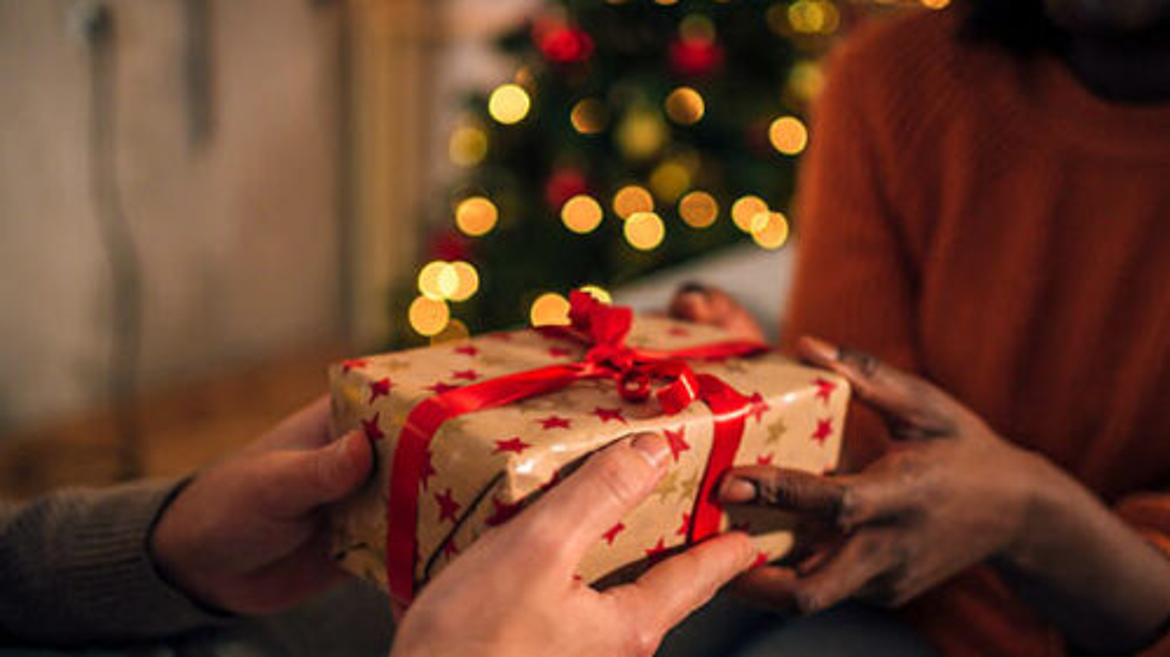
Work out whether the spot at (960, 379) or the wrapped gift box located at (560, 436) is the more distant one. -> The spot at (960, 379) is deeper.
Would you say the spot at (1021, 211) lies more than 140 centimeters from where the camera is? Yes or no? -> No.
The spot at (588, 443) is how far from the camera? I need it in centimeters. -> It's about 46.3 centimeters away.
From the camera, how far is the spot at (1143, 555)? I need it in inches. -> It's 21.4 inches away.
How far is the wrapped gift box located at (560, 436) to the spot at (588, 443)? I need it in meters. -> Around 0.014 meters.
